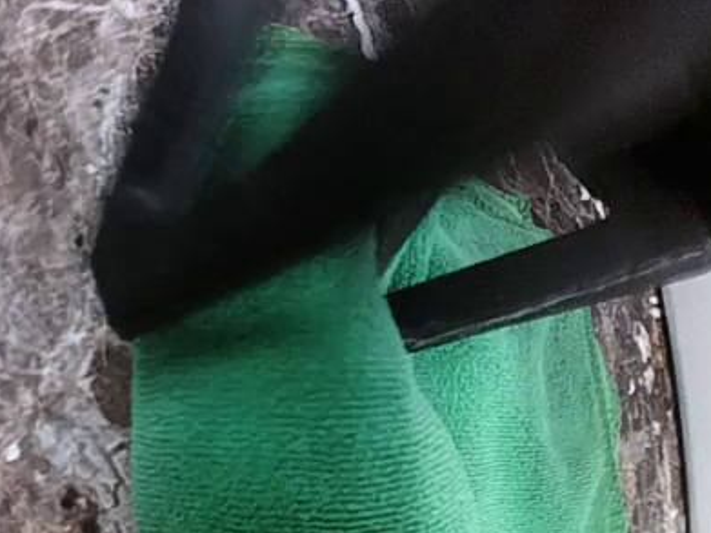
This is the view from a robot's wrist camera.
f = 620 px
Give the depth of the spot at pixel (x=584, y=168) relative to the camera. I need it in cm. 10.1 centimeters
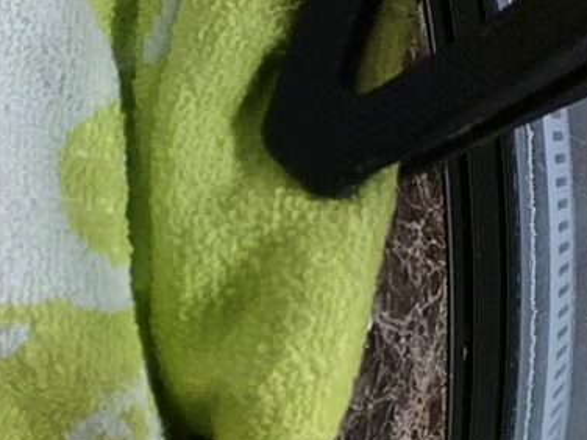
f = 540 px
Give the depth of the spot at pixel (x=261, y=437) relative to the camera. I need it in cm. 7.4 centimeters
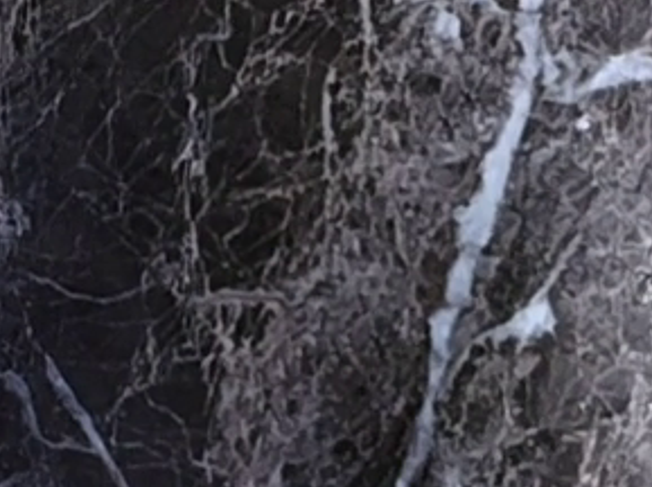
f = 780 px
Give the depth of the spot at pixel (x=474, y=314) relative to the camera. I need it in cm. 13.0 centimeters
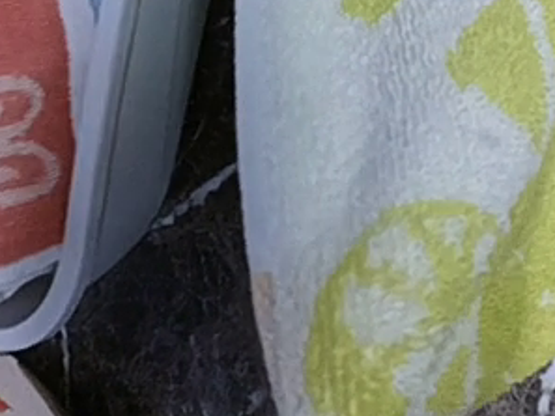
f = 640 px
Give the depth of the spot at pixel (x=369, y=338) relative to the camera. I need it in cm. 8.4 centimeters
